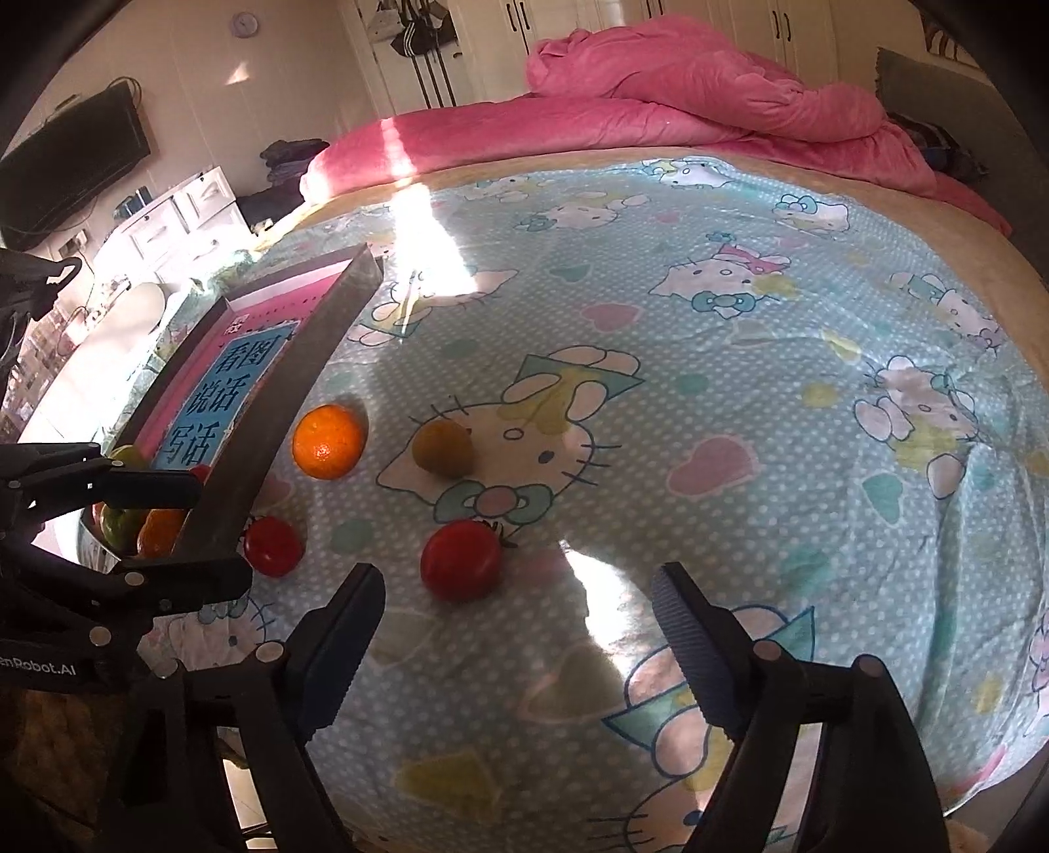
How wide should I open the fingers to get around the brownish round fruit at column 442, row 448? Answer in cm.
approx. 2.9 centimetres
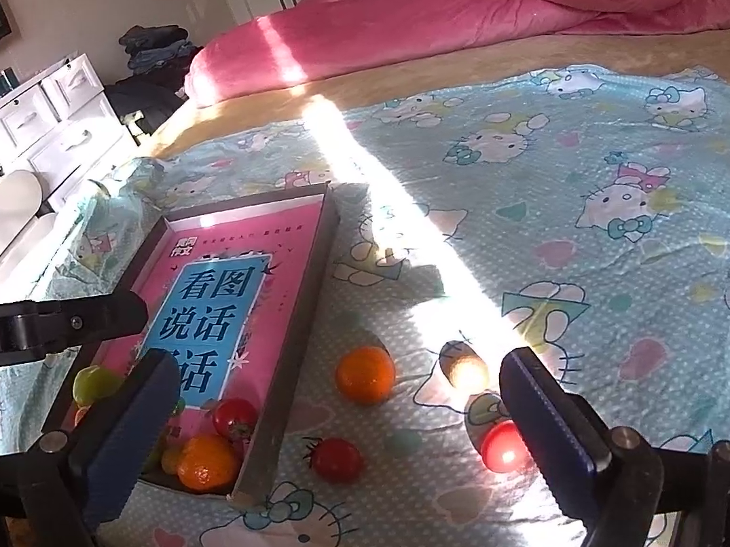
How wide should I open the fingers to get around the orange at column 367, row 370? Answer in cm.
approx. 3.8 centimetres
